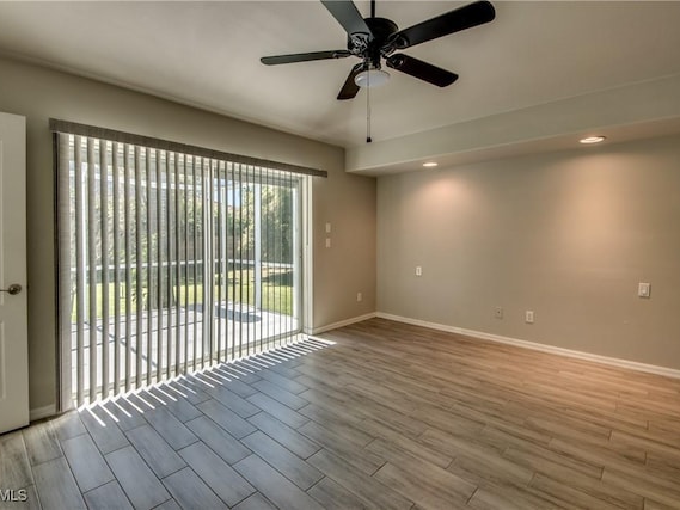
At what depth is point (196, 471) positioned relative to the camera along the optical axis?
1.97 meters

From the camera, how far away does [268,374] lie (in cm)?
334

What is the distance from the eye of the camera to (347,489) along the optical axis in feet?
6.10

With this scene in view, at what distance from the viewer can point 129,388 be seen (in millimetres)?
2891

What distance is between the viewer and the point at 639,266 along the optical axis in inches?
139

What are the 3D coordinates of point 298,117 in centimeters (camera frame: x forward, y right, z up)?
(368, -46, 148)

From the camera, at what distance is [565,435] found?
2.39 metres

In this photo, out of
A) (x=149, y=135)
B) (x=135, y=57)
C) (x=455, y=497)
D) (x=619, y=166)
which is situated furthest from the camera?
(x=619, y=166)

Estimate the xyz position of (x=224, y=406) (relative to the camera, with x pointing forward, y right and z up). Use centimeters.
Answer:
(270, -93, -121)

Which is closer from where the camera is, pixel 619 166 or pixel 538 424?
pixel 538 424

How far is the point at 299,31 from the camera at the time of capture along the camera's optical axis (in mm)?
2148

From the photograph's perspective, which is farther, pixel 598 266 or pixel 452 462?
pixel 598 266

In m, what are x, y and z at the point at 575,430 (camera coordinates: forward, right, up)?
(2.45, 1.63, -1.22)

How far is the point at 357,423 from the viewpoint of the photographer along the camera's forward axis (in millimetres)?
2499

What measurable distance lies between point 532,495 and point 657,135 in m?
3.44

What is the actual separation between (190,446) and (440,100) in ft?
11.5

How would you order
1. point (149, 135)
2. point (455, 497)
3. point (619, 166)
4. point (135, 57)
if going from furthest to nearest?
point (619, 166), point (149, 135), point (135, 57), point (455, 497)

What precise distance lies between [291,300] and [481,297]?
2.48 metres

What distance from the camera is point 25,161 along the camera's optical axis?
2.33 metres

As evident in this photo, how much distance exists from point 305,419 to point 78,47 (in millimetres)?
3045

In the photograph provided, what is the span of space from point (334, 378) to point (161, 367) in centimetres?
159

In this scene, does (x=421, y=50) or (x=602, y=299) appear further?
(x=602, y=299)

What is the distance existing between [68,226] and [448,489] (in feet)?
10.2
